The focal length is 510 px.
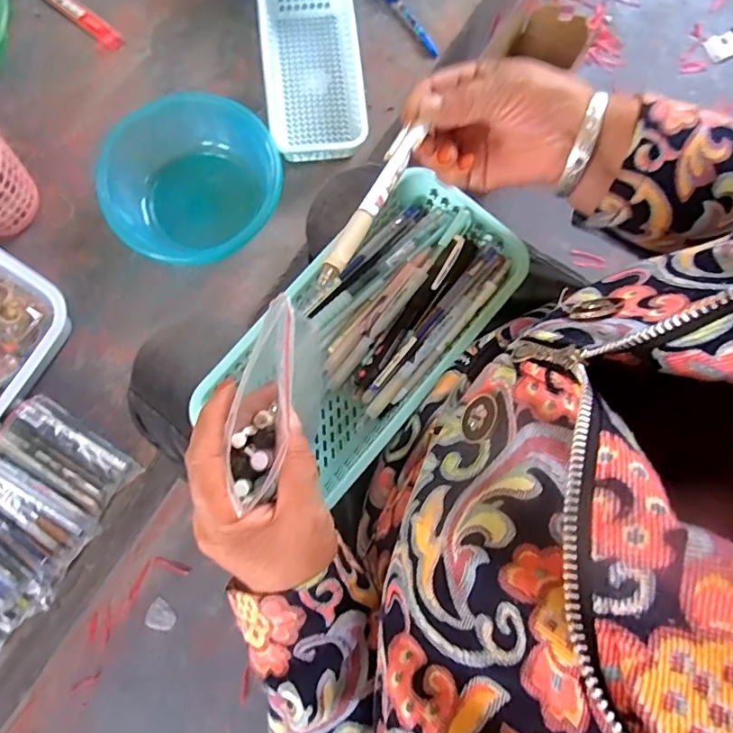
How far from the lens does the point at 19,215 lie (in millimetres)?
653

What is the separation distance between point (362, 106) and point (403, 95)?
0.06 meters

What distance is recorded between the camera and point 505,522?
20.8cm

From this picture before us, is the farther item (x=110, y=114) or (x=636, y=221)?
(x=110, y=114)

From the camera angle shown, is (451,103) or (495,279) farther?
(495,279)

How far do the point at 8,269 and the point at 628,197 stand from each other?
2.195 ft

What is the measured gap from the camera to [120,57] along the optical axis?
748 millimetres

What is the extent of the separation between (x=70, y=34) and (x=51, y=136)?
0.16 metres

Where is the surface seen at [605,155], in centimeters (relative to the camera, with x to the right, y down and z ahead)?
(14.9, -13.2, 32.2)

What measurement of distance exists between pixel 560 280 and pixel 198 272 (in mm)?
463

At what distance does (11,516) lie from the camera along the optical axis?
548 millimetres

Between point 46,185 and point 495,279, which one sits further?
point 46,185

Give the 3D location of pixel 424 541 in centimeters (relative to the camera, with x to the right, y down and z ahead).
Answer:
(2.6, 8.0, 23.1)

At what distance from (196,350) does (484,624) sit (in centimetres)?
31.4

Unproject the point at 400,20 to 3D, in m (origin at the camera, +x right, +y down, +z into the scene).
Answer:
(0.051, -0.528, 0.777)

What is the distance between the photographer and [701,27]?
3.335ft

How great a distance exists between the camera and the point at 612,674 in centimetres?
13.1

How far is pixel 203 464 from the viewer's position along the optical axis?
0.803ft

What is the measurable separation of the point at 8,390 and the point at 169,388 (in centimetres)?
33.3

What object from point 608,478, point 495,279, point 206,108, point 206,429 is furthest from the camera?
point 206,108

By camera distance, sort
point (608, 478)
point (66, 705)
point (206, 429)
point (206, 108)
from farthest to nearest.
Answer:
point (66, 705), point (206, 108), point (206, 429), point (608, 478)

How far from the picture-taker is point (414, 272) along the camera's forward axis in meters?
0.38

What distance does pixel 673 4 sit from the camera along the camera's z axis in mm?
1032
